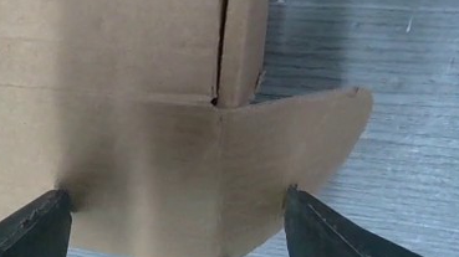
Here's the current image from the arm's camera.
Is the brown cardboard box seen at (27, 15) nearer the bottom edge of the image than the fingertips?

No.

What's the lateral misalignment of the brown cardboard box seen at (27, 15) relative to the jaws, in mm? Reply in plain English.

Estimate: 39 mm left.

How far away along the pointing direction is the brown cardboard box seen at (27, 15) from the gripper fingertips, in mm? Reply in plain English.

About 28 mm.

